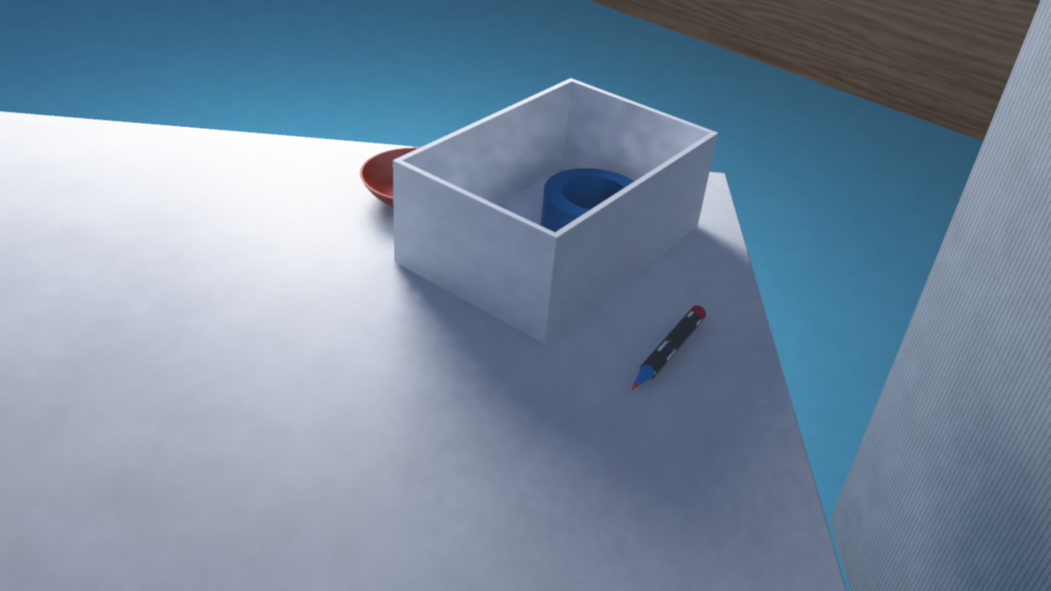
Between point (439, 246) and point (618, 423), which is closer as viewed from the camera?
point (618, 423)

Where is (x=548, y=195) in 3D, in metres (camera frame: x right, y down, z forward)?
(0.026, -0.109, 1.007)

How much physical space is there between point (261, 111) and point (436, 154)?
1.935 m

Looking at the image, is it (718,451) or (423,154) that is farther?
(423,154)

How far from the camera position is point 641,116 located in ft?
3.459

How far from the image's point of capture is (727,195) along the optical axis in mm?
1143

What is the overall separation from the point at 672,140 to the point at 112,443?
654mm

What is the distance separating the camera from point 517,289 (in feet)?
2.852

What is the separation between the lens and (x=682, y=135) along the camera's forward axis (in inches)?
40.59

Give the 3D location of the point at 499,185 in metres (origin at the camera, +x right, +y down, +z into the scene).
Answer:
(-0.030, -0.128, 1.063)

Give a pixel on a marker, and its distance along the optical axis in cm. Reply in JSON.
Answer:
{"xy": [670, 345], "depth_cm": 86.6}

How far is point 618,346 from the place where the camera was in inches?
34.78

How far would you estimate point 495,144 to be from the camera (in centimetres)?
102.1

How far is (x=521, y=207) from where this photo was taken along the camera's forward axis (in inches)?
42.40

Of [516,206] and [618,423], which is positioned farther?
[516,206]

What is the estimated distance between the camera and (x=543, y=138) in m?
1.096

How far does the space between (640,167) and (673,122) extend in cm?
7.6

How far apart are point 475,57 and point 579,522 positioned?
2669 millimetres
